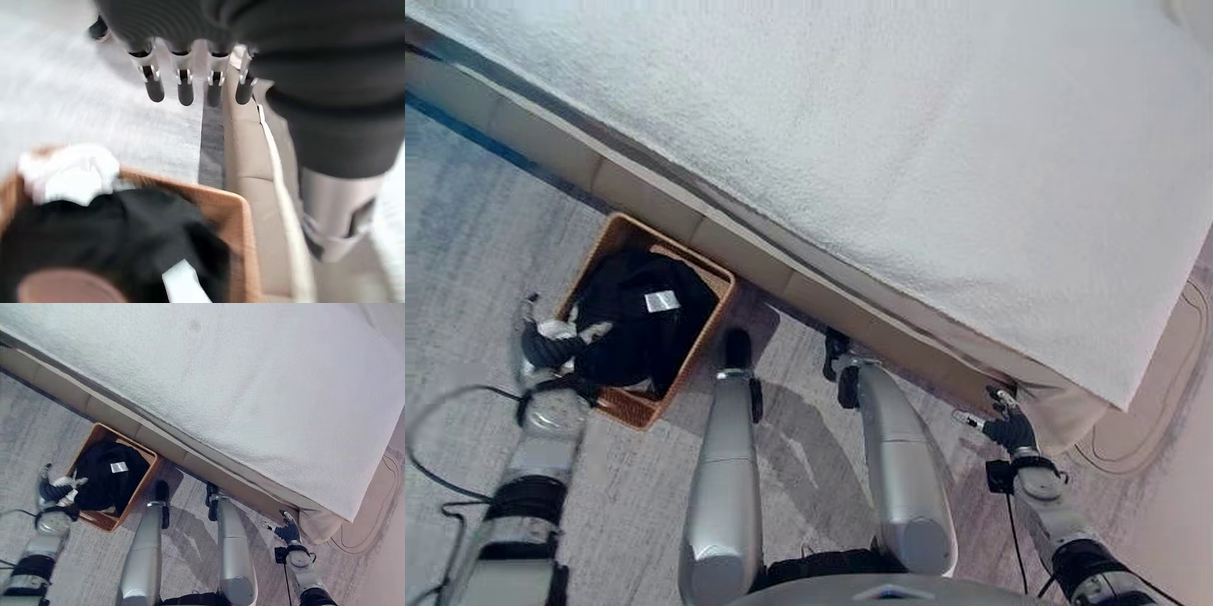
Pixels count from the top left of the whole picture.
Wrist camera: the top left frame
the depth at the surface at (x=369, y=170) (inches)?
3.1 inches
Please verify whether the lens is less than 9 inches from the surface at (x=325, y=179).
yes
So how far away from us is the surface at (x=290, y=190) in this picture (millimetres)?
492 millimetres
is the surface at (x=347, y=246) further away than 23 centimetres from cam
no
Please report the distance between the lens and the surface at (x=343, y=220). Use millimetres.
107 millimetres
